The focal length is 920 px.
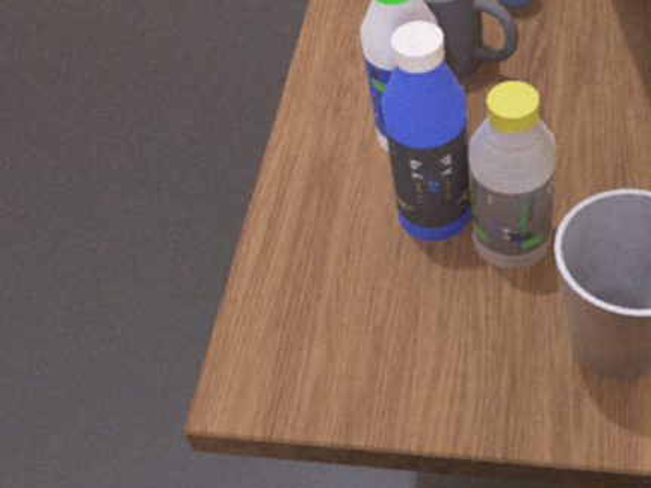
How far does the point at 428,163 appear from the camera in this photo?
0.584m

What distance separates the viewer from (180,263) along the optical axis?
4.940 ft

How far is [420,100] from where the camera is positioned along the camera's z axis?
1.804 feet

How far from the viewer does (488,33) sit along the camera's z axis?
770 millimetres

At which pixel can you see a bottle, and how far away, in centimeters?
(512, 179), 55.0 centimeters

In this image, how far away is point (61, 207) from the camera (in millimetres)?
1621

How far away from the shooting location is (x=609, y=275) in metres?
0.577

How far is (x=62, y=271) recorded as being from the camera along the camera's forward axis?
1535mm

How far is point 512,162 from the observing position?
0.545 metres
